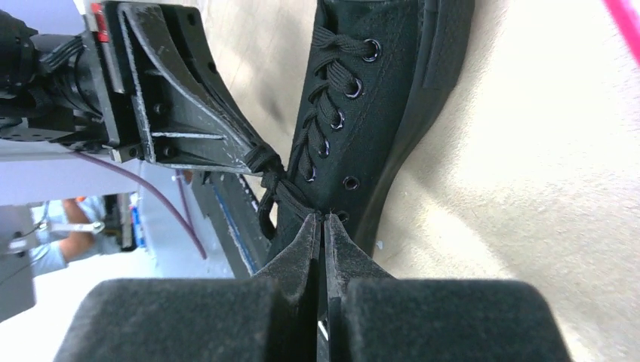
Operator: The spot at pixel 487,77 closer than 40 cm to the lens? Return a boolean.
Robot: True
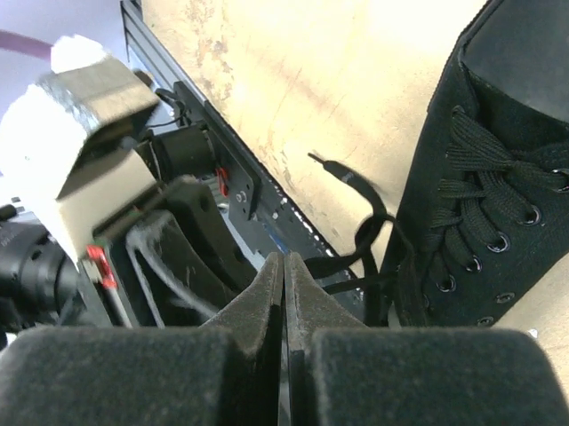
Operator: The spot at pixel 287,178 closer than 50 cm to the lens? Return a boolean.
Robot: True
